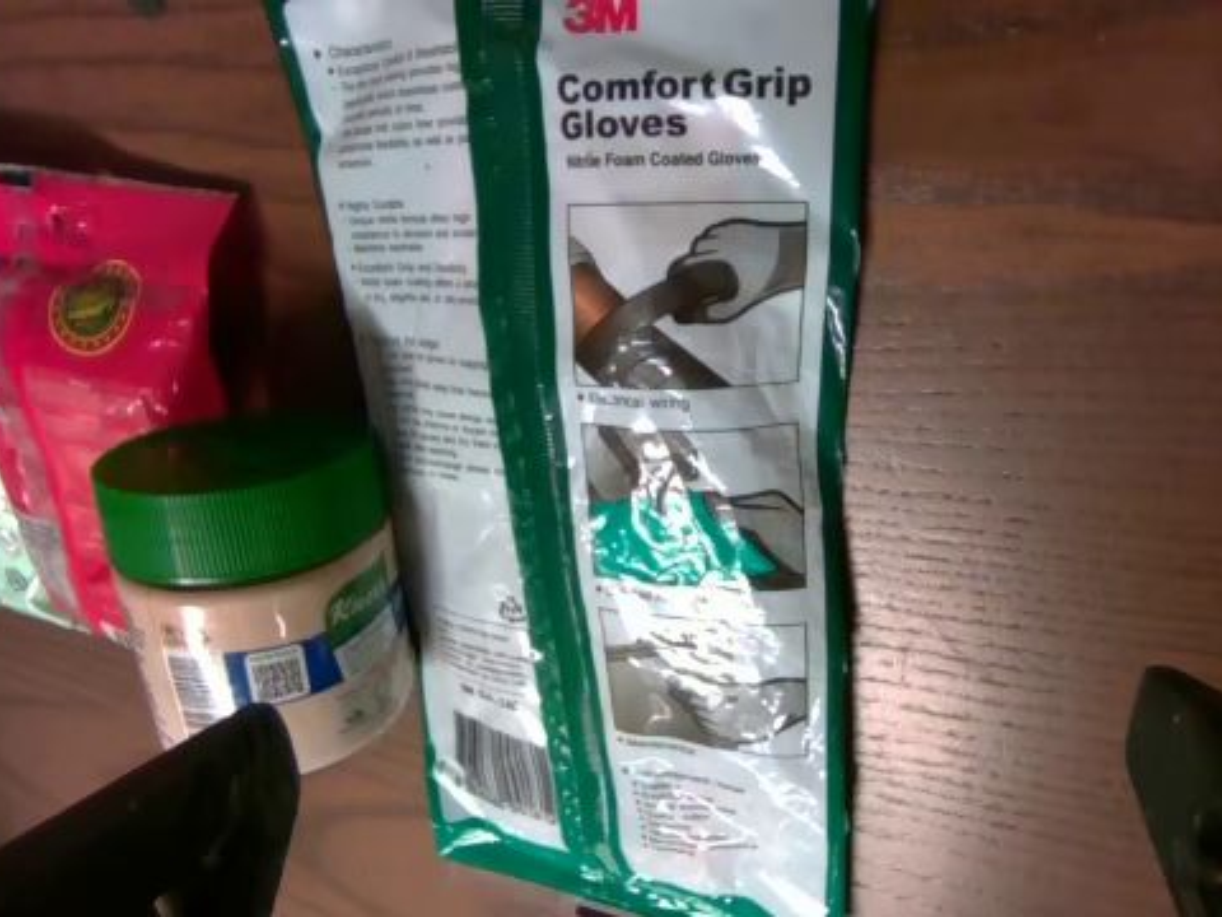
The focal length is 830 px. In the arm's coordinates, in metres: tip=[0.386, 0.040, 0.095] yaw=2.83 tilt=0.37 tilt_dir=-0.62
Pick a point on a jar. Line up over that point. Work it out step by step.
Jar: pixel (243, 500)
Going straight down, the gripper lands at: (851, 473)
Offset right in the image ≈ -0.126 m
Offset up in the image ≈ -0.006 m
Image right, in the arm's axes = (cos(yaw), sin(yaw)) = (cos(2.83), sin(2.83)) = (-0.952, 0.307)
Image up, in the arm's axes = (-sin(yaw), cos(yaw)) = (-0.307, -0.952)
Move = offset right · image right + offset up · image up = -0.126 · (-0.952, 0.307) + (-0.006) · (-0.307, -0.952) = (0.122, -0.033) m
New position = tip + move = (0.386, 0.040) + (0.122, -0.033) = (0.508, 0.007) m
Distance to move = √(0.122² + (-0.033)²) = 0.126 m
Lined up before the move (within 0.02 m)? 0.126 ≥ 0.02, so no
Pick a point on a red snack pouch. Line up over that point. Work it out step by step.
Red snack pouch: pixel (72, 306)
Going straight down, the gripper lands at: (851, 473)
Offset right in the image ≈ -0.209 m
Offset up in the image ≈ 0.030 m
Image right, in the arm's axes = (cos(yaw), sin(yaw)) = (cos(2.83), sin(2.83)) = (-0.952, 0.307)
Image up, in the arm's axes = (-sin(yaw), cos(yaw)) = (-0.307, -0.952)
Move = offset right · image right + offset up · image up = -0.209 · (-0.952, 0.307) + 0.030 · (-0.307, -0.952) = (0.190, -0.093) m
New position = tip + move = (0.386, 0.040) + (0.190, -0.093) = (0.576, -0.053) m
Distance to move = √(0.190² + (-0.093)²) = 0.212 m
Lined up before the move (within 0.02 m)? 0.212 ≥ 0.02, so no
